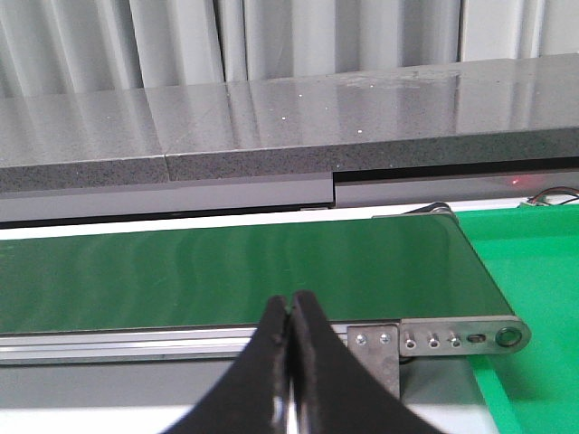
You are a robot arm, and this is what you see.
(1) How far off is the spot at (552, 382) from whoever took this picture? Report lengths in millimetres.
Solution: 315 mm
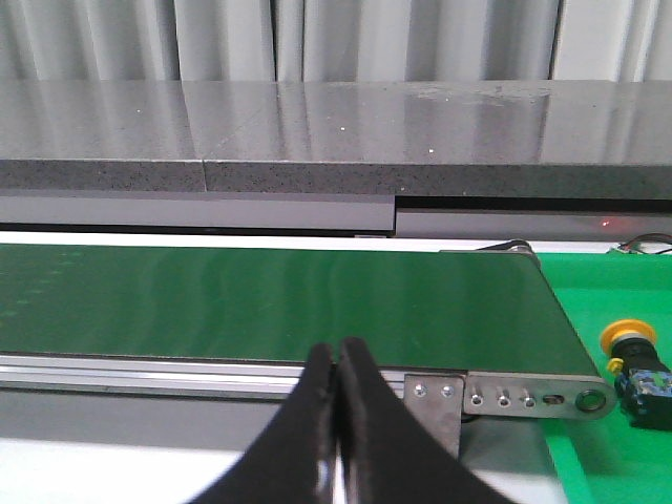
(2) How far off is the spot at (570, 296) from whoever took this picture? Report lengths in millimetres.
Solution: 481 mm
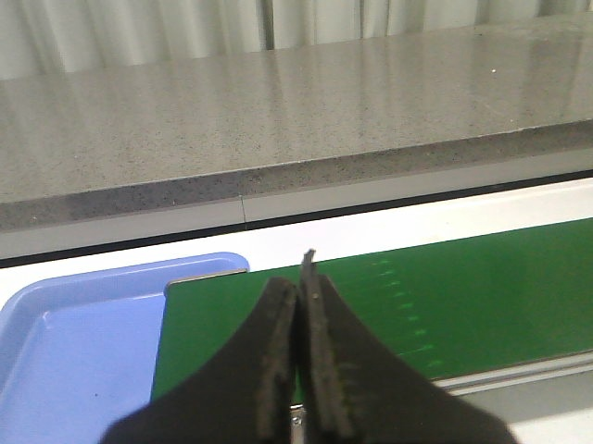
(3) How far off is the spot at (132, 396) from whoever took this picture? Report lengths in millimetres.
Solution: 407 mm
